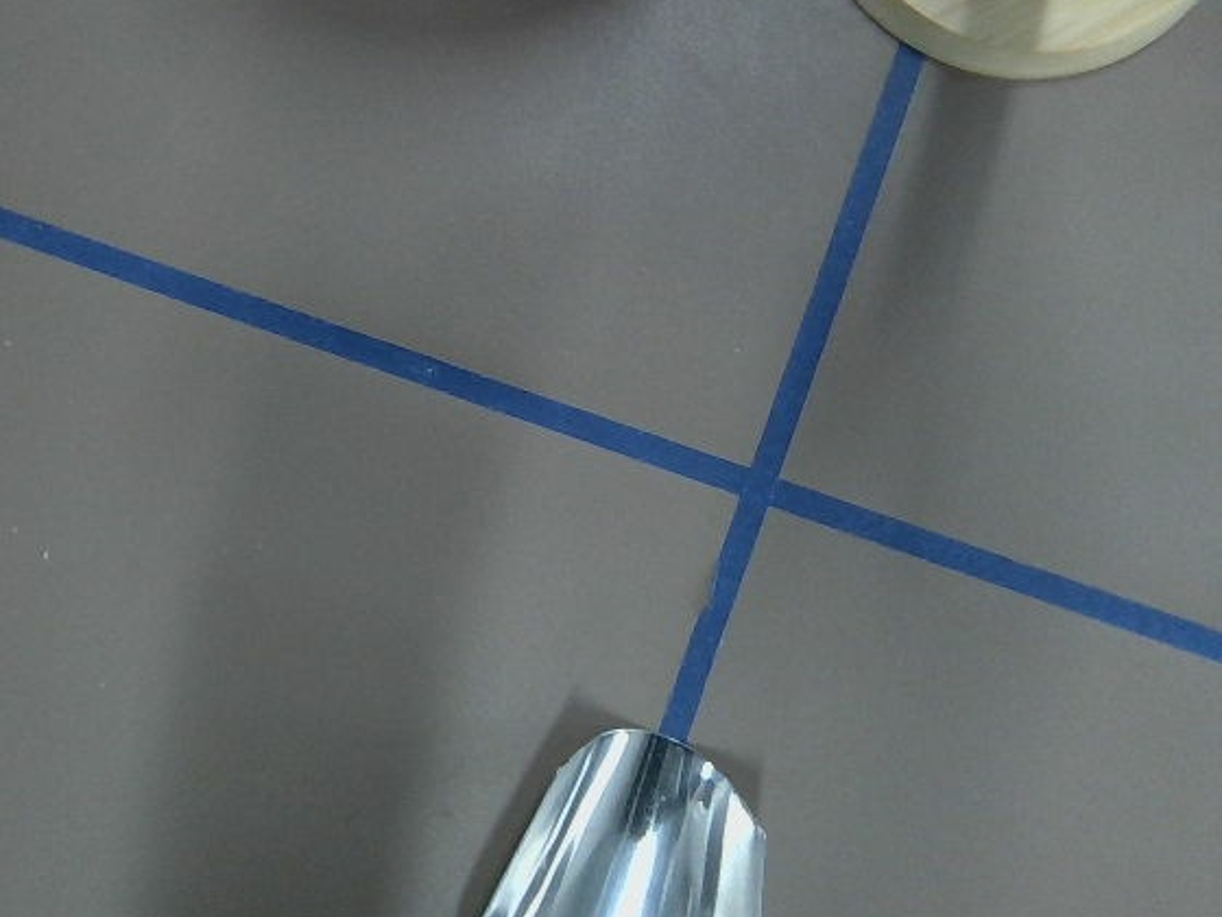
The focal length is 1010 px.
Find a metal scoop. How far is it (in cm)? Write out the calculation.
Pixel: (642, 839)
Endpoints: (529, 828), (760, 828)
Span in pixels = 760 - 529 = 231 px
Physical span ≈ 7.4 cm
Distance from the camera = focal length * physical span / span in pixels = 1010 * 7.4 / 231 = 32.4 cm
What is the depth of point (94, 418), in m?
0.341
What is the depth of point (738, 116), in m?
0.343
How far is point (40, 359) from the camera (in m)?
0.341
